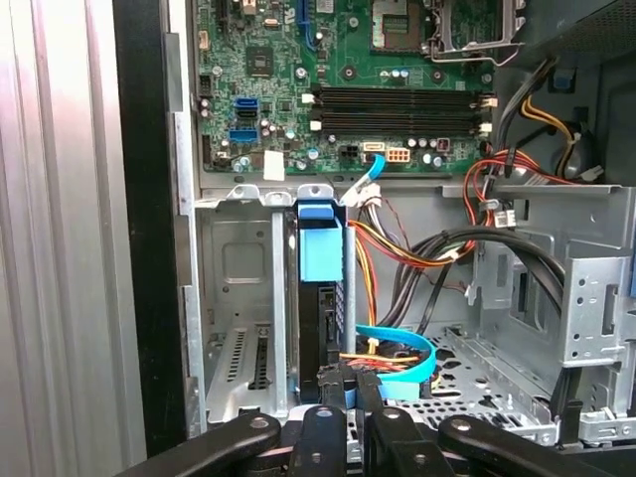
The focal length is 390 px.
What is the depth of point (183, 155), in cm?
17.5
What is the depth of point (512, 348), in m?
0.326
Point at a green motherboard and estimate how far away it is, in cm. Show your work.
Pixel: (328, 83)
Edges: (198, 86), (491, 86)
Size in pixels = 491 − 198 = 293 px
True size ≈ 24.9 cm
Depth = focal length × true size ÷ size in pixels = 390 × 24.9 ÷ 293 = 33.1 cm
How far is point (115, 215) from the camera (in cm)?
34.1
